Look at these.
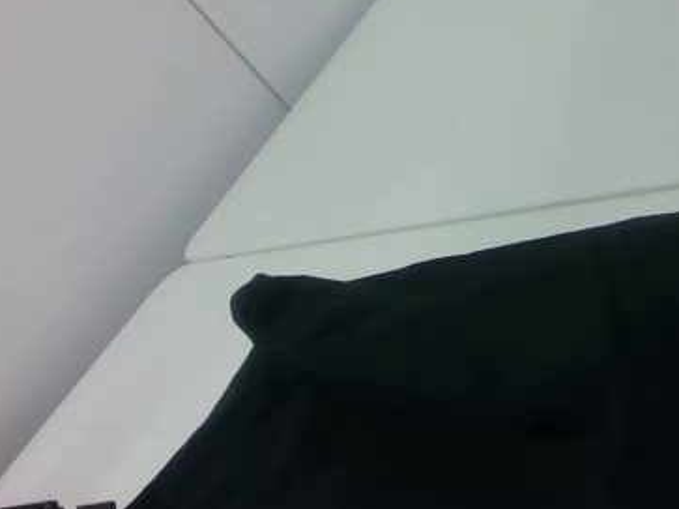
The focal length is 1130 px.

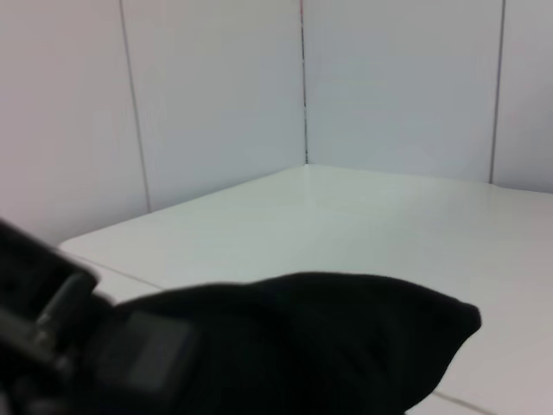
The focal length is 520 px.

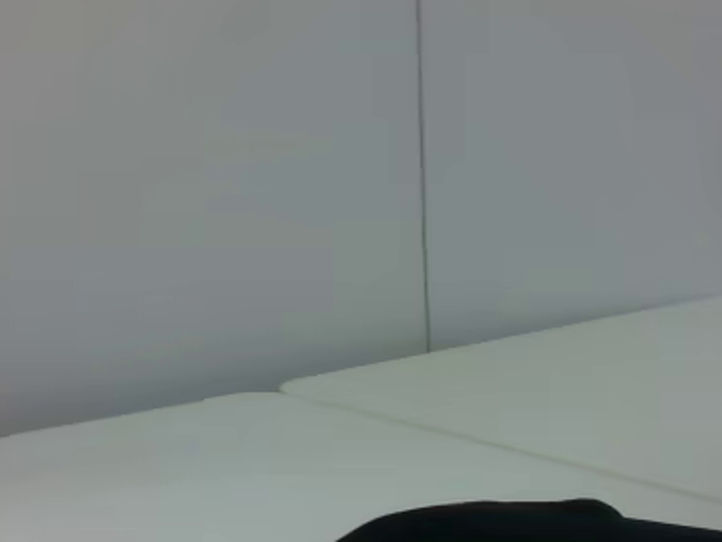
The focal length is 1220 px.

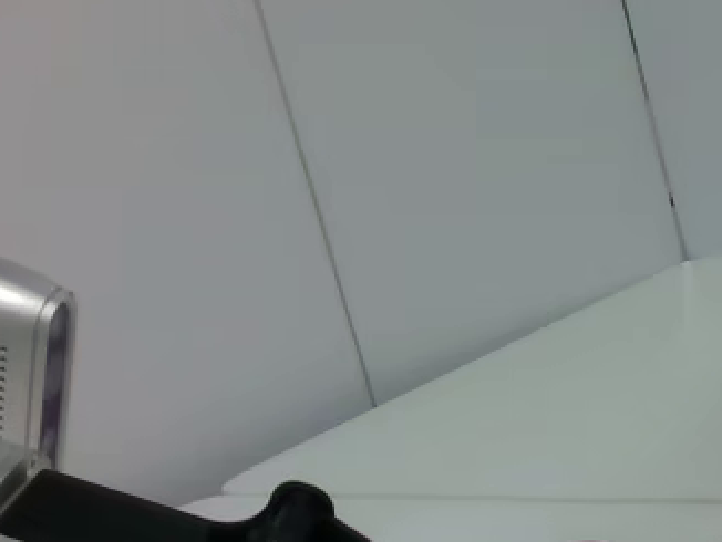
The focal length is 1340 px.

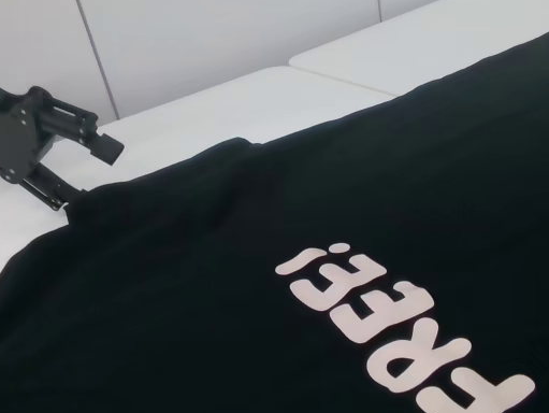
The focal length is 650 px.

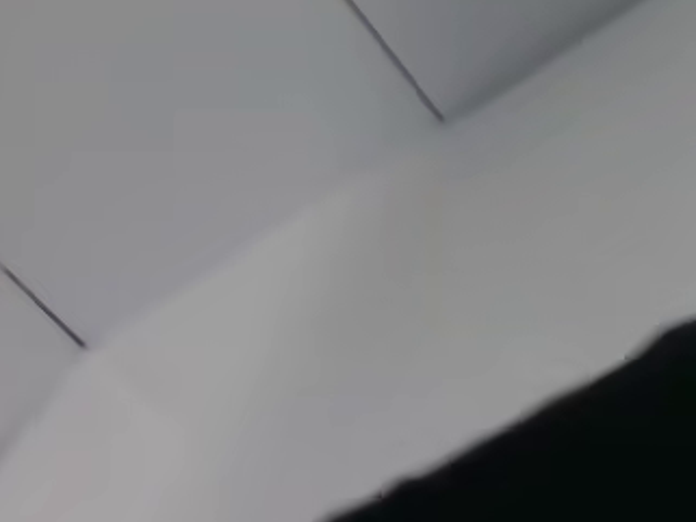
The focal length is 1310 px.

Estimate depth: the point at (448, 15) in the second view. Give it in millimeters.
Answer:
854
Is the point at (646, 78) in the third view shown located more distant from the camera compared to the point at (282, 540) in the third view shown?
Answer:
Yep
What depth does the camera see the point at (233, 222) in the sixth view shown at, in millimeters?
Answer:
1029
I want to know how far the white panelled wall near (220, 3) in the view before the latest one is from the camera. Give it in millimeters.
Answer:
820
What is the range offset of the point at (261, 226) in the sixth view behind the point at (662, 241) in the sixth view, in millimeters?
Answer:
475
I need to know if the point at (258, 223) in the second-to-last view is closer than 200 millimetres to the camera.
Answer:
Nope
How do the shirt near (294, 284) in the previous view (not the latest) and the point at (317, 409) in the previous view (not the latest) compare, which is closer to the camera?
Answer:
point at (317, 409) in the previous view (not the latest)
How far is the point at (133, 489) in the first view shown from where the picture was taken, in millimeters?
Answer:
659
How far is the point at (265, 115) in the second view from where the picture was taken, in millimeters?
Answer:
1049
